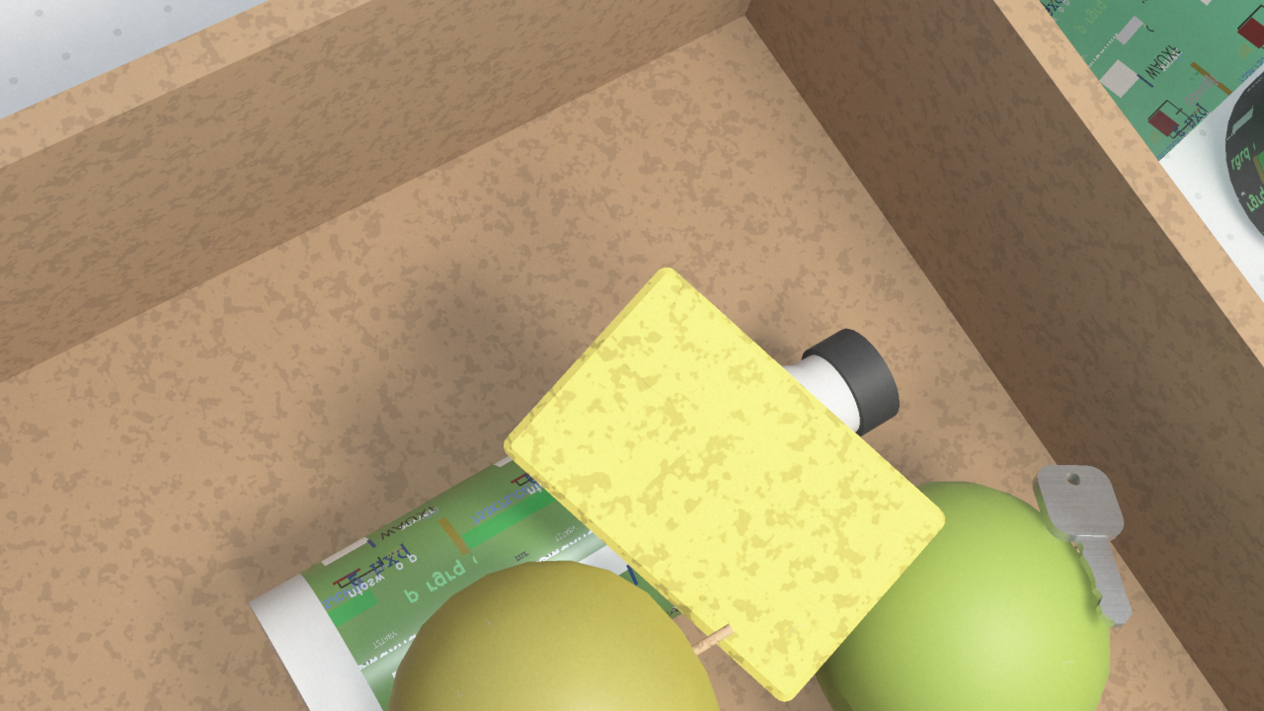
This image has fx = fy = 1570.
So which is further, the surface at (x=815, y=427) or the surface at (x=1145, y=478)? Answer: the surface at (x=1145, y=478)
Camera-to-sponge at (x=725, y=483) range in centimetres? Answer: 37.9 centimetres
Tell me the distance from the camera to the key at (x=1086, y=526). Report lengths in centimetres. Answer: 41.1 centimetres
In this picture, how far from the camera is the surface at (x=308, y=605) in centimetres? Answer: 39.3 centimetres
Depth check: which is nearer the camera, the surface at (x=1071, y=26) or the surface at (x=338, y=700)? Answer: the surface at (x=338, y=700)
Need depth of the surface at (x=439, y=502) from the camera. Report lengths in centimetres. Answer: 41.6 centimetres
